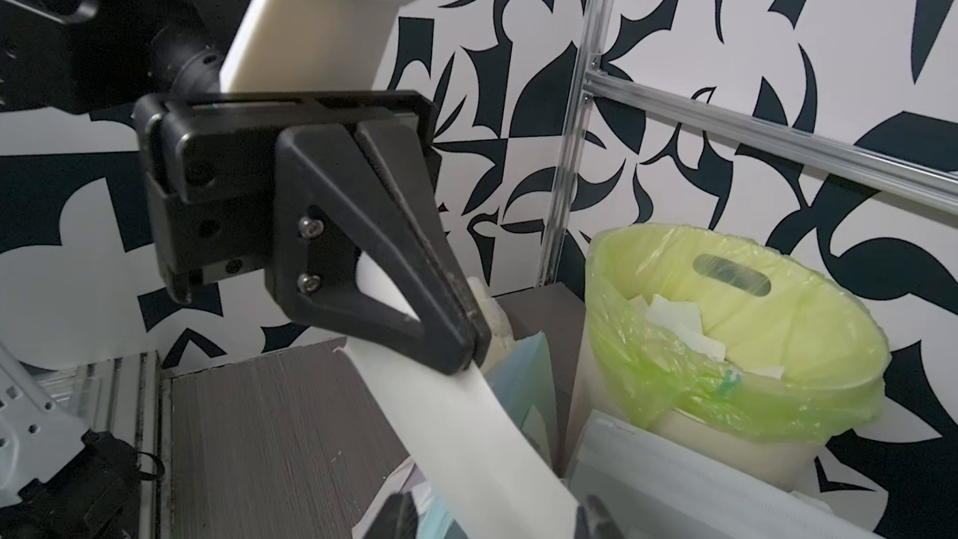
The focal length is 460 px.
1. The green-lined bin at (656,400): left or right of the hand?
right
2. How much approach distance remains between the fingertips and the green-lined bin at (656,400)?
21.6 cm
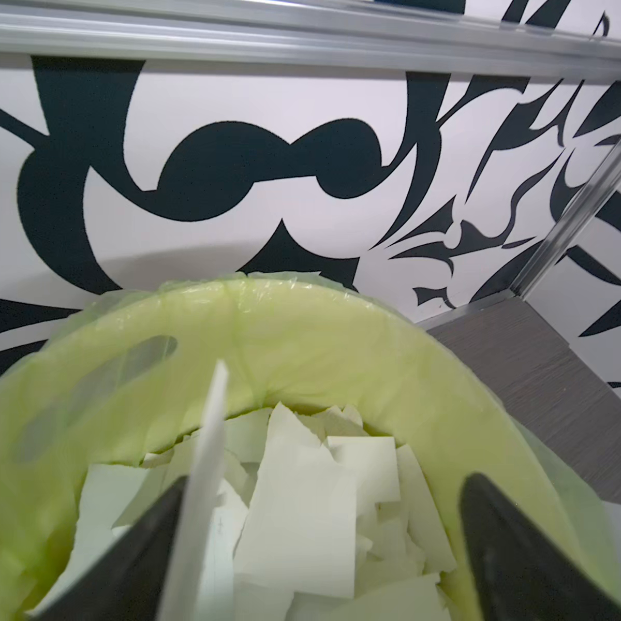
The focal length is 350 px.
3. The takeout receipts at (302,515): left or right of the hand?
left
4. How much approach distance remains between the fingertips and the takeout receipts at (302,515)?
7.4 cm
